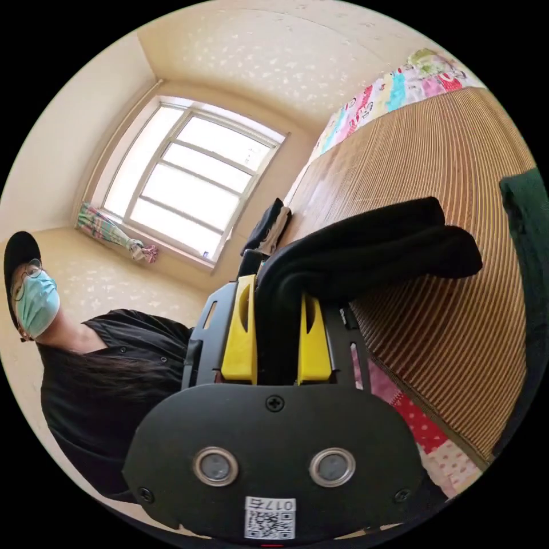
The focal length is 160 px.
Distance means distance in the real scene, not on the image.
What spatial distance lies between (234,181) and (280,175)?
1.947ft

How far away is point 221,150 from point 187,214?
3.105ft

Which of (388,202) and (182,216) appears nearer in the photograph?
(388,202)

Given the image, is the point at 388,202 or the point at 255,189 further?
the point at 255,189

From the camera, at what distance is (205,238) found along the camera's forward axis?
1.894m

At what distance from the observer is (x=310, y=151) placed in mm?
1537

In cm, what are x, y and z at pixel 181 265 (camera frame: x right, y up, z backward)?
(-114.3, 19.3, -177.7)

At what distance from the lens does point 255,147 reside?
5.440 ft

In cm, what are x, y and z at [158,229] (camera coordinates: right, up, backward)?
(-153.0, 69.2, -172.8)

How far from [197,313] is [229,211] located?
1.273 m

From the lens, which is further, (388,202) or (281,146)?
(281,146)

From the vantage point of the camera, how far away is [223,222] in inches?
73.76

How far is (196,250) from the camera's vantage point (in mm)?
1877

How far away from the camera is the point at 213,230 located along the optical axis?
1869 millimetres

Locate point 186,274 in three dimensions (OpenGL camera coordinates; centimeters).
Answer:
(-109.8, 8.9, -182.0)

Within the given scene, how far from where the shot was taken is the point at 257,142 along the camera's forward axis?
5.361 feet

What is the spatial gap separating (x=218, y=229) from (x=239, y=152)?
3.466 feet

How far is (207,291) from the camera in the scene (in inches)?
76.16

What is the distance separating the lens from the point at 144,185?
4.887 ft

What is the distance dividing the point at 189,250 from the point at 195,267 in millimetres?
265

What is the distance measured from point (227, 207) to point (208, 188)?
364 millimetres
